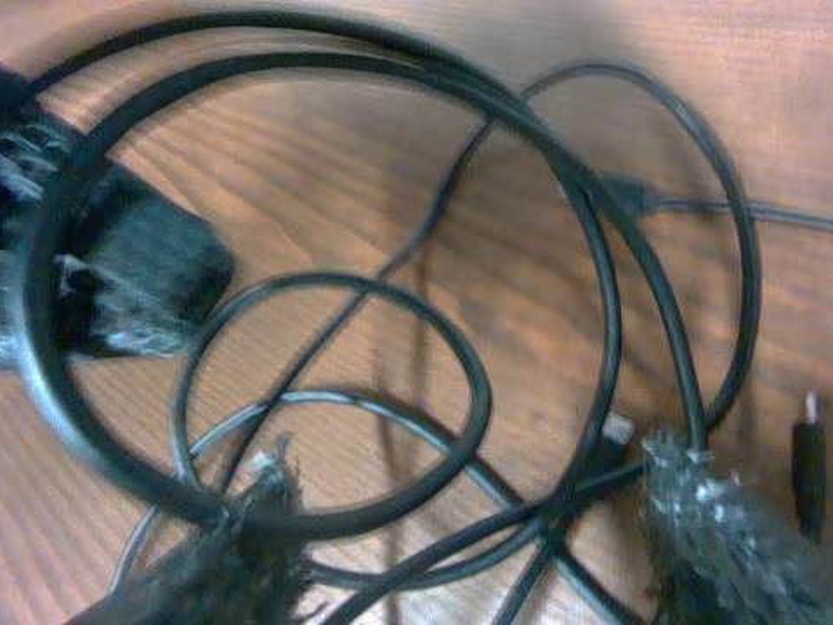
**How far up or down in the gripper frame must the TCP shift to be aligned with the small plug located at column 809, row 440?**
1.0 inches down.

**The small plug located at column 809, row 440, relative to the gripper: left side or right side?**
Right!

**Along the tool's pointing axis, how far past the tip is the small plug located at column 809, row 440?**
About 2.2 inches.

